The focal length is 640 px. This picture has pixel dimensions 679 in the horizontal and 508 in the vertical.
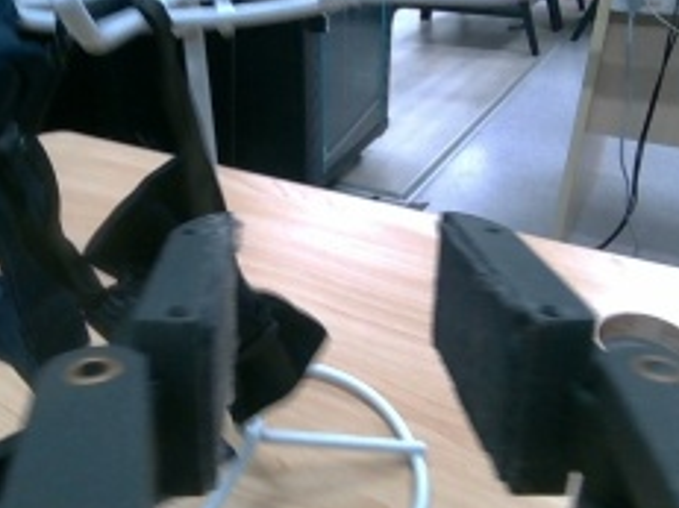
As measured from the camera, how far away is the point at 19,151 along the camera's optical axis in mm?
136

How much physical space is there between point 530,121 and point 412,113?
417 mm

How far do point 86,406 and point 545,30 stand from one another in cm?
364.6

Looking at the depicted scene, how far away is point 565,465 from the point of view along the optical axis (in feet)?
0.266

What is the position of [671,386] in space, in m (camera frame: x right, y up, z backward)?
(0.034, -0.013, -0.069)

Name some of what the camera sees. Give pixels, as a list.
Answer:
- bow tie (10,248)

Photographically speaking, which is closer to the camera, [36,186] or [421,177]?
[36,186]

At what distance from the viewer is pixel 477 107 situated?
2.432 meters

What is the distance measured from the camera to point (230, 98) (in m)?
1.387

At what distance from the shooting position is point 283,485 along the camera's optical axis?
27.5 centimetres

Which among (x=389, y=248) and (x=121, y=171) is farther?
(x=121, y=171)

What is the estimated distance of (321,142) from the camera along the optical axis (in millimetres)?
1667

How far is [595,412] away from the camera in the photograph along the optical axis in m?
0.074

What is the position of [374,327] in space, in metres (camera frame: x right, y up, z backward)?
(0.019, -0.041, -0.364)

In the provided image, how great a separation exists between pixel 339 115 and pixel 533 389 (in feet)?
5.728

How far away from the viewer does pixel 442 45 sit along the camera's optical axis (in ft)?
10.353

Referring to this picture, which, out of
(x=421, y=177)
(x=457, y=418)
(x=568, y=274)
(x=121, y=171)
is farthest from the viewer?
(x=421, y=177)

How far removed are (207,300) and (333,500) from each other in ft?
0.704
